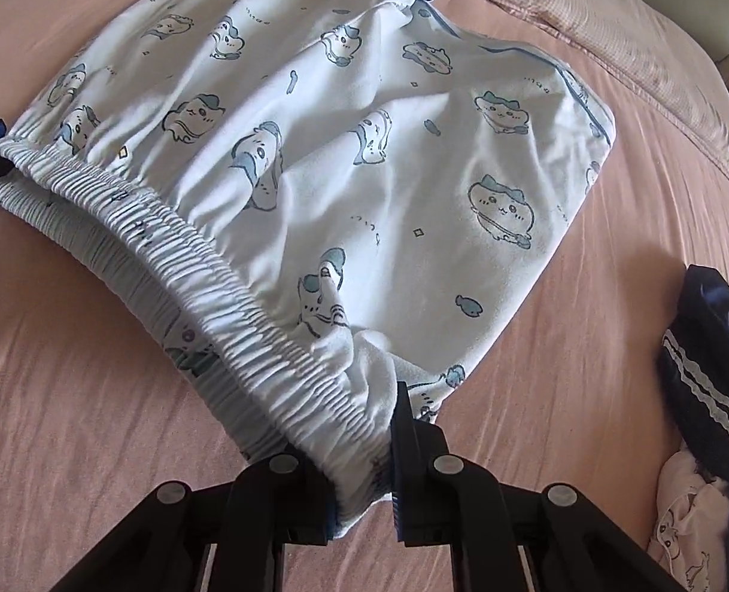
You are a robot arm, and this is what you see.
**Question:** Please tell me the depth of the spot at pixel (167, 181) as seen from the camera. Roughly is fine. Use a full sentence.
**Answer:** From the viewpoint of this photo, the spot at pixel (167, 181) is 14 cm away.

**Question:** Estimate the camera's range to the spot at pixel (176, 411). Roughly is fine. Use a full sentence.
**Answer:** The picture puts the spot at pixel (176, 411) at a depth of 13 cm.

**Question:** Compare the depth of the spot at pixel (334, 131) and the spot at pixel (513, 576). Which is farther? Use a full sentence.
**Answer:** In terms of distance to the camera, between the spot at pixel (334, 131) and the spot at pixel (513, 576) the larger belongs to the spot at pixel (334, 131).

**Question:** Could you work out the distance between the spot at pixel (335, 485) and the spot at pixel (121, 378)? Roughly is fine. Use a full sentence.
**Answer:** As the crow flies, the spot at pixel (335, 485) to the spot at pixel (121, 378) is 11 cm.

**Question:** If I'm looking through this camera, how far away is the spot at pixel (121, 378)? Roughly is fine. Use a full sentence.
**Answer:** Along the camera's viewing axis, the spot at pixel (121, 378) is 13 cm out.

